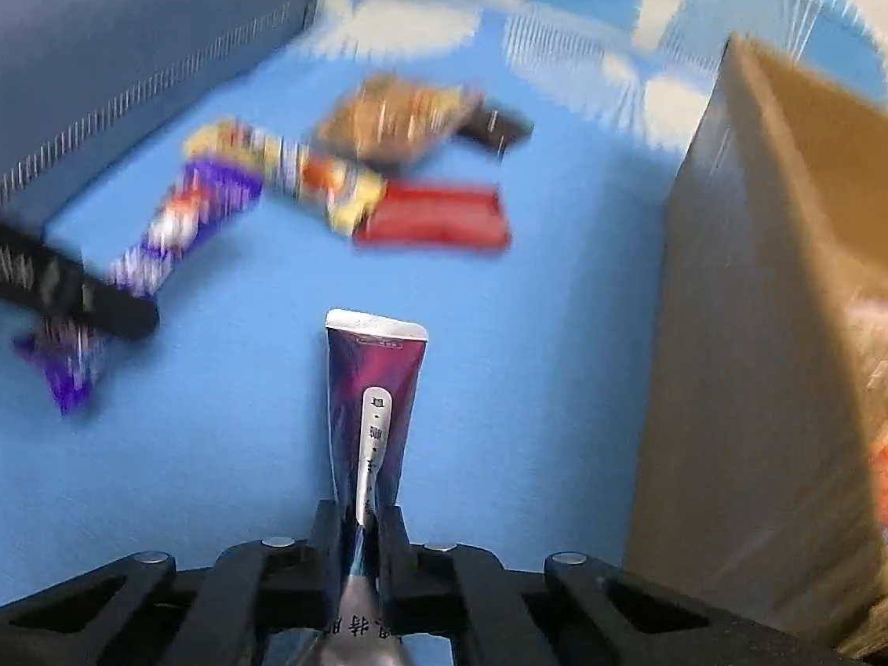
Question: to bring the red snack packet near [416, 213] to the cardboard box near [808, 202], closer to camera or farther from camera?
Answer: closer

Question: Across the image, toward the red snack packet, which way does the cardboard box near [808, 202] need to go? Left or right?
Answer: left

